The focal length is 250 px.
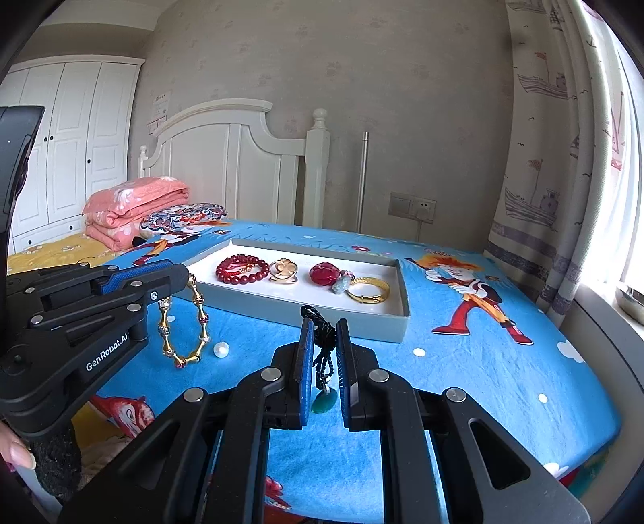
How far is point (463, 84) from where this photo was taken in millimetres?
627

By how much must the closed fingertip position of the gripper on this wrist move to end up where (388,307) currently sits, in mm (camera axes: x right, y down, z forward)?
(78, 14, 163)

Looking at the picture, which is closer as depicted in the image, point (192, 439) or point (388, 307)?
point (192, 439)

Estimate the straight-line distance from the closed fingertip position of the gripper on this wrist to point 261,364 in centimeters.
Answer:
9.9

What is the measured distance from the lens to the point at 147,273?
4.75 inches

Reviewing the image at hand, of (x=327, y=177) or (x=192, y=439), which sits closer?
(x=192, y=439)

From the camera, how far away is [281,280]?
336 mm

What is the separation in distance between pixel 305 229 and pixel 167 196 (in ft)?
3.14

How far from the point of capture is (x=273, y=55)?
0.86 m

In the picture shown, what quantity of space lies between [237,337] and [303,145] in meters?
0.87

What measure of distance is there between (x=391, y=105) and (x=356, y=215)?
17.93 inches

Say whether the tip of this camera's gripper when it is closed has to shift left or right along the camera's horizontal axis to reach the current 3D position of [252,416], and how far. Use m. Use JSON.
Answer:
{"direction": "left", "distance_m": 0.019}

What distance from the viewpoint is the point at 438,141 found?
2.452ft

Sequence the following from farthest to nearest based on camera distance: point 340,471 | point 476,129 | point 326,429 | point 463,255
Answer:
point 476,129, point 463,255, point 326,429, point 340,471

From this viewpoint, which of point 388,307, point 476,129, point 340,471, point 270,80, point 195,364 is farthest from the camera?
point 270,80

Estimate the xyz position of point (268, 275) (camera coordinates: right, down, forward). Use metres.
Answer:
(-0.081, 0.013, 0.358)

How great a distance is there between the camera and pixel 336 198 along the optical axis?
972mm

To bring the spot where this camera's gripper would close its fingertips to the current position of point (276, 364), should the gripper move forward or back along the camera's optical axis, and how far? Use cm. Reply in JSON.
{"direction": "back", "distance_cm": 4.8}

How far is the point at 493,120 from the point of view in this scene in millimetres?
629

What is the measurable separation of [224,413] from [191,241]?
511 millimetres

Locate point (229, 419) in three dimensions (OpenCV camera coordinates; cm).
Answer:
(-2.4, 3.9, 5.1)

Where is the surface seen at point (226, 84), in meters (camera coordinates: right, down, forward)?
(-0.531, -0.988, 1.010)

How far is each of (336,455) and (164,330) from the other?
0.14m

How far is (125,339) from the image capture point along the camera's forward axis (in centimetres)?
7.7

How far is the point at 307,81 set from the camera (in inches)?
33.72

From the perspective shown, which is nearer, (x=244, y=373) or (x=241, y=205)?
(x=244, y=373)

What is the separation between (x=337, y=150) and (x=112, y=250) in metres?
1.12
